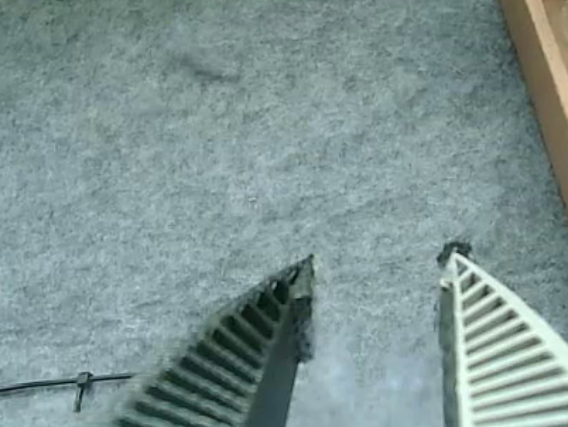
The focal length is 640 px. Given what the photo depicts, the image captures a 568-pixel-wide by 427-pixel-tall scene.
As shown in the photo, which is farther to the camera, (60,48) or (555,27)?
(60,48)

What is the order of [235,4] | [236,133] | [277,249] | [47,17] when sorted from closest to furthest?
[277,249]
[236,133]
[235,4]
[47,17]

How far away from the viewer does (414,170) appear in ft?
0.799

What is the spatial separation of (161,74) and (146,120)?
2.4cm

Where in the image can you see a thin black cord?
(7, 389)

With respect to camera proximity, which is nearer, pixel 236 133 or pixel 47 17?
pixel 236 133

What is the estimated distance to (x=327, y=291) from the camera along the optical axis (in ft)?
0.774

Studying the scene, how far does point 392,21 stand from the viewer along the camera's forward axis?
269 millimetres

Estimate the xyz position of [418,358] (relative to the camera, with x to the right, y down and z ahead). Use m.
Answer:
(0.047, 0.050, 0.220)

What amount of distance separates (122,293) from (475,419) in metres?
0.192

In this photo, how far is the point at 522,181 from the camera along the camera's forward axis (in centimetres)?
23.2

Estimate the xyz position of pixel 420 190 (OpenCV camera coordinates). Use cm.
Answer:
(5.2, -0.9, 24.0)

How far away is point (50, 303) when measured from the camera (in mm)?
262

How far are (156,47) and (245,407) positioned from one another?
232 mm

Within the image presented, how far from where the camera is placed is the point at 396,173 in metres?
0.245

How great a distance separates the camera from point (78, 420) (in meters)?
0.244

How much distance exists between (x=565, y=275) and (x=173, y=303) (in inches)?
5.69

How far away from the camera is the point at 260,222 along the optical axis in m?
0.252
